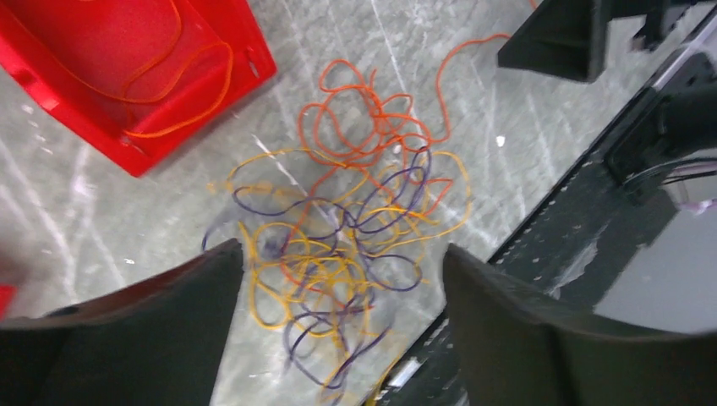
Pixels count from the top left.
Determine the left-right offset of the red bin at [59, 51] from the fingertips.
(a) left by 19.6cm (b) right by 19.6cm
(a) left by 19.6cm

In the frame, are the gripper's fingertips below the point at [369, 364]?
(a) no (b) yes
(a) no

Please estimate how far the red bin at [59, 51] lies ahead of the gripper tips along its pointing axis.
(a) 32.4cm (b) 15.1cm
(b) 15.1cm

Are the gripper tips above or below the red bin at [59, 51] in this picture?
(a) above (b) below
(b) below

